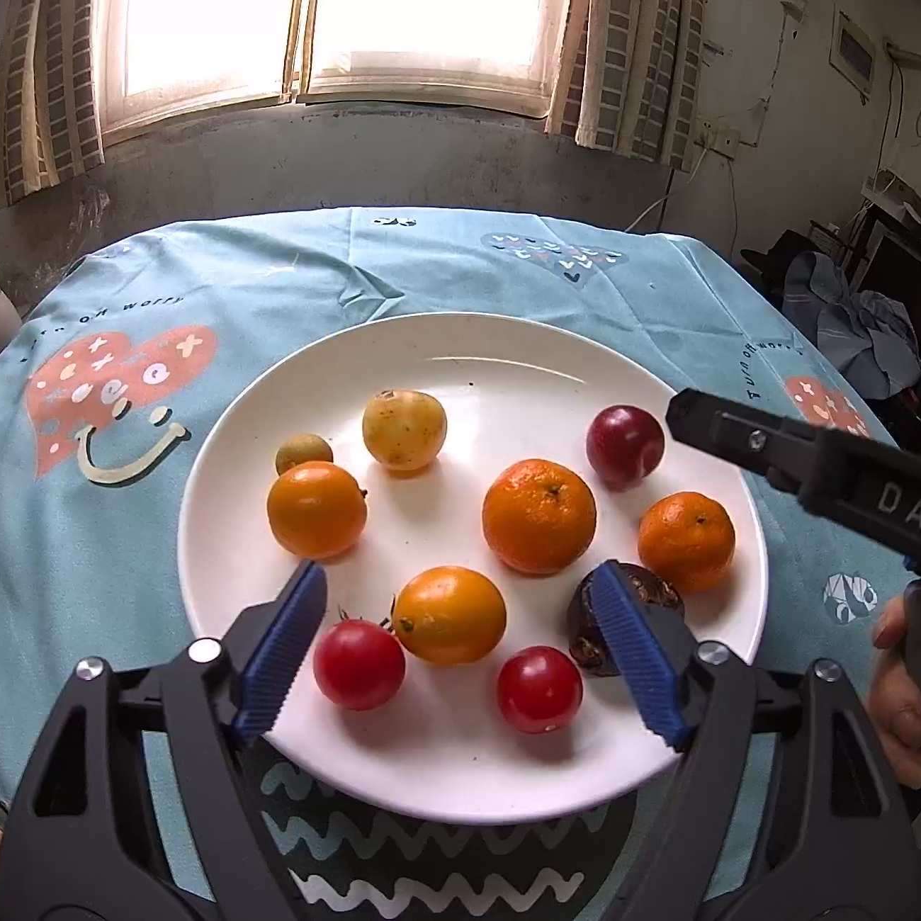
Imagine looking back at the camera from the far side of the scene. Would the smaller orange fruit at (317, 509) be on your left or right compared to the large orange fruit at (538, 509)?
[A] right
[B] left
A
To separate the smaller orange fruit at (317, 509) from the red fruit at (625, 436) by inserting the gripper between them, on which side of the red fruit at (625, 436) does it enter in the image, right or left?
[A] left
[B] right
A
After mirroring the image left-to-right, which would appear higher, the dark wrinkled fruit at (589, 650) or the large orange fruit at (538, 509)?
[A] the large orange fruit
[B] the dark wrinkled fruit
A
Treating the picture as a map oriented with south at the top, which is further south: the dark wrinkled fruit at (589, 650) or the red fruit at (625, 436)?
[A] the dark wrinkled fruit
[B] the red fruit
B
